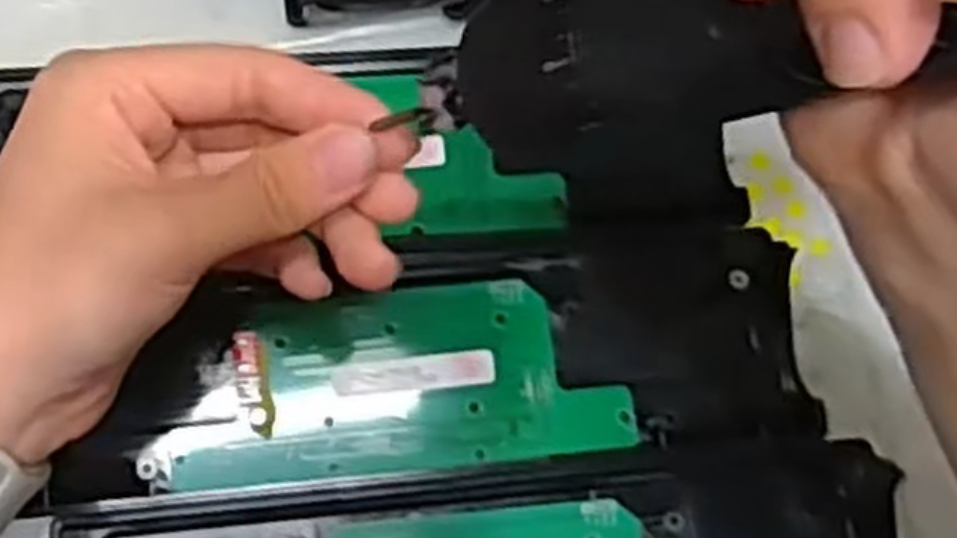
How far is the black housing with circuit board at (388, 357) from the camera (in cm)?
36.2
